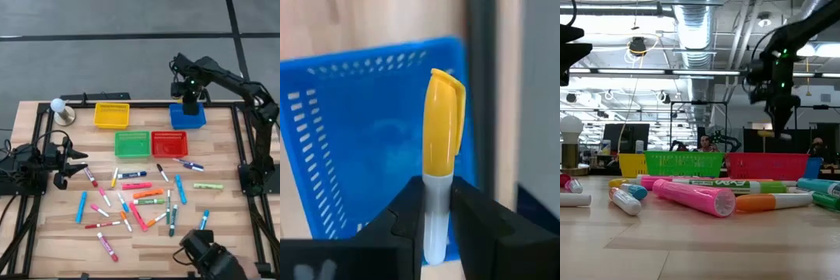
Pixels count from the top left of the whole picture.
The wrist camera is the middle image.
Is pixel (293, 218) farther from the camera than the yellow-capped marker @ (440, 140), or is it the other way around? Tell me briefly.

Probably pixel (293, 218).

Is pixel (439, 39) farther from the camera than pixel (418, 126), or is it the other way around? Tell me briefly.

Probably pixel (418, 126).

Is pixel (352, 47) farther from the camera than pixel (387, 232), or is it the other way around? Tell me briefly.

Probably pixel (352, 47).

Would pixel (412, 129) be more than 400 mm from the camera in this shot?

no

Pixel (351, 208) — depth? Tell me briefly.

Roughly 227 mm from the viewpoint.

